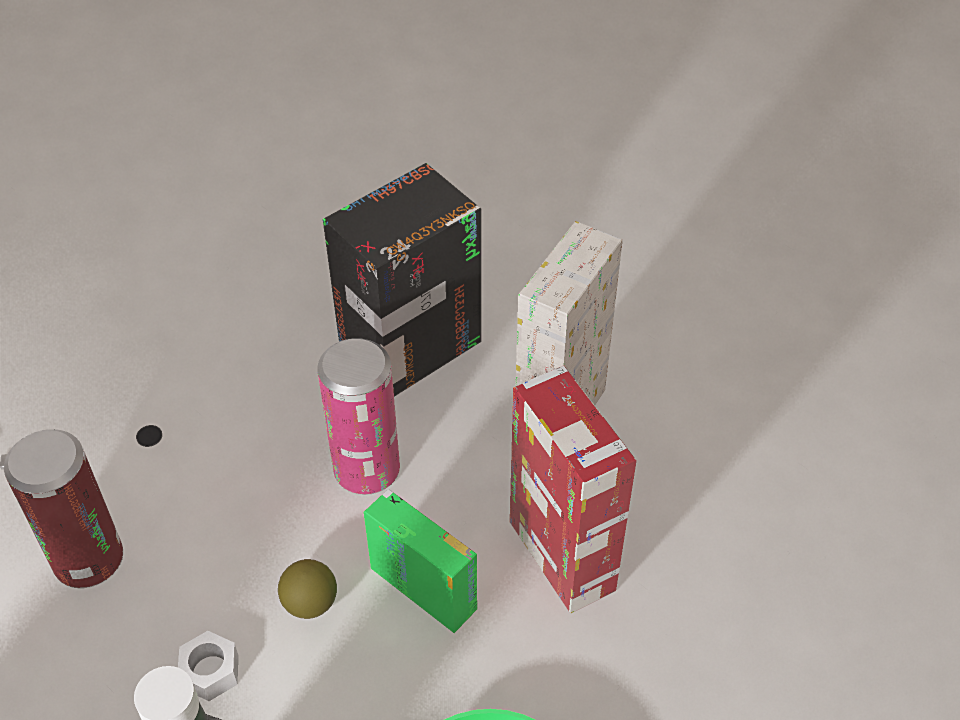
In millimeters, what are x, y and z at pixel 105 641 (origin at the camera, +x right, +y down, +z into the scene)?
(-271, 204, 925)

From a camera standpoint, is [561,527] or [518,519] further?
[518,519]

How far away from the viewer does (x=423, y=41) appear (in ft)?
4.534

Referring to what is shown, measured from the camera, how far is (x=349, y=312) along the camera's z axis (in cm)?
103.4

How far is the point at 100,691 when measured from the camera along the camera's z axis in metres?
0.900

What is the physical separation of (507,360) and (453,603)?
265 millimetres

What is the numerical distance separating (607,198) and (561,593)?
17.21 inches

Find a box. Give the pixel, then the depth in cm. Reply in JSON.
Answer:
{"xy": [569, 487], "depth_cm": 83.5}

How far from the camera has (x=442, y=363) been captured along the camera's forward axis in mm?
1086

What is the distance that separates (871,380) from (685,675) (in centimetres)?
32.6

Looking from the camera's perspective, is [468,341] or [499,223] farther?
[499,223]

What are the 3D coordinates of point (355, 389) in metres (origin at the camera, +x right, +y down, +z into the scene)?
(-0.088, 0.021, 0.904)

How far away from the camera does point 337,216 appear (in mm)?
979

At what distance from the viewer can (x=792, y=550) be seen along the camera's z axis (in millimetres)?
972

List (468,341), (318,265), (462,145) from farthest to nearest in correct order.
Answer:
(462,145) → (318,265) → (468,341)

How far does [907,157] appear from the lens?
1259 mm

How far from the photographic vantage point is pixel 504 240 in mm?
1187

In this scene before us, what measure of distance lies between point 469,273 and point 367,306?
9.0 centimetres
